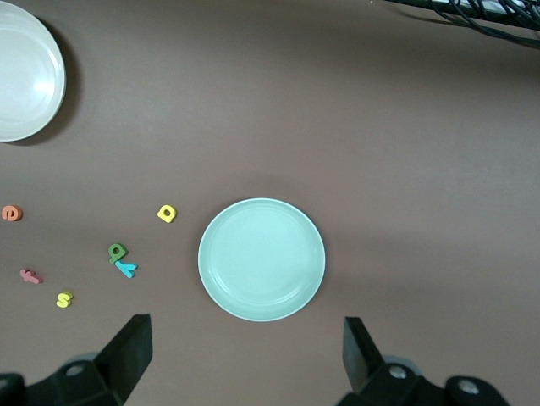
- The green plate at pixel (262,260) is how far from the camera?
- 535 mm.
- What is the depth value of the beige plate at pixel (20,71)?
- 503 mm.
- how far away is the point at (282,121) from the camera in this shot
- 513 mm.
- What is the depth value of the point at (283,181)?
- 524 mm.
